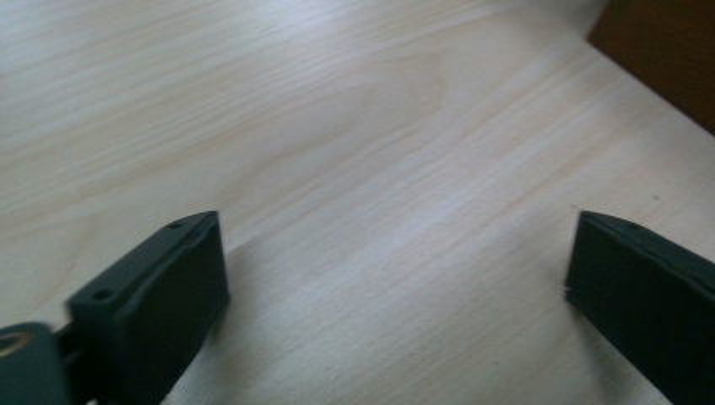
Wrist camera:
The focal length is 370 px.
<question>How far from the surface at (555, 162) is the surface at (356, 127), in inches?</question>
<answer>2.6 inches</answer>
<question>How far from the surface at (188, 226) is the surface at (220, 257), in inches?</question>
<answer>0.4 inches</answer>
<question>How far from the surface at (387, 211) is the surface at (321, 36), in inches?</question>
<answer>3.2 inches</answer>
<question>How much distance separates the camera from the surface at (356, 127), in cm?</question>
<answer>12.5 centimeters</answer>
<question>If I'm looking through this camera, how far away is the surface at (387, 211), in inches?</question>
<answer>4.4 inches</answer>
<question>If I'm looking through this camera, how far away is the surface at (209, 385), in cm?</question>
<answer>8.9 centimeters</answer>
